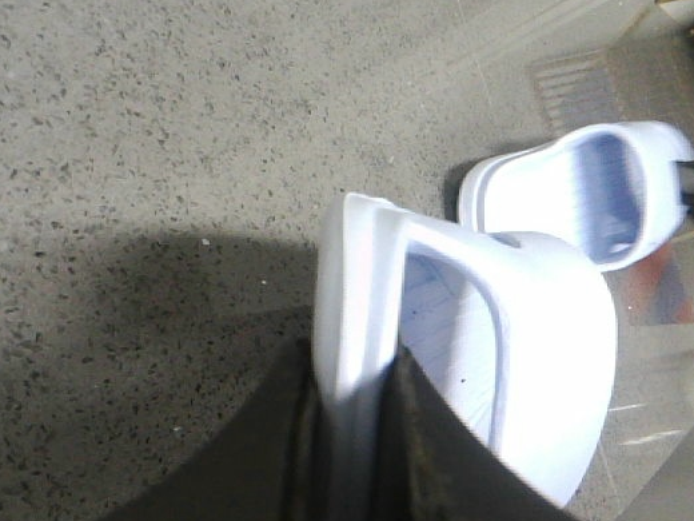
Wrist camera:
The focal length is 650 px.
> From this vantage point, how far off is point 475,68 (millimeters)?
489 mm
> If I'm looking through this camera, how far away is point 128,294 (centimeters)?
21.4 cm
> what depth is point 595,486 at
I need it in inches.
16.8 in
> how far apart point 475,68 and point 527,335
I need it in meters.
0.369 m
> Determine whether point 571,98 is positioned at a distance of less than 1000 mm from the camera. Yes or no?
Yes
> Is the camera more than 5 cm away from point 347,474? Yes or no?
Yes
